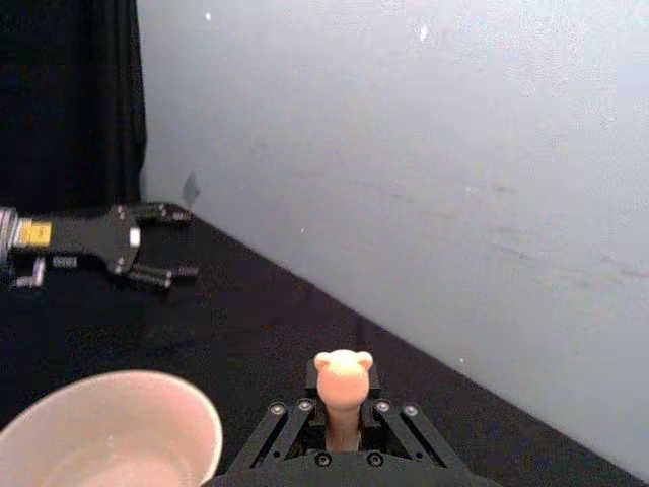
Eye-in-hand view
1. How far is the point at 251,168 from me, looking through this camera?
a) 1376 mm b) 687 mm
b)
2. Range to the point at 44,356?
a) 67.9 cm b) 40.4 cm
b)
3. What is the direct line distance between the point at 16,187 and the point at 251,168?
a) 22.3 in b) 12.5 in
a)
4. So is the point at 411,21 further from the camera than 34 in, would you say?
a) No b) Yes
a)
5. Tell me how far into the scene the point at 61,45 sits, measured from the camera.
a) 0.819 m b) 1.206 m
a)
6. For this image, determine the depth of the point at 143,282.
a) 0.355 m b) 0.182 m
a)
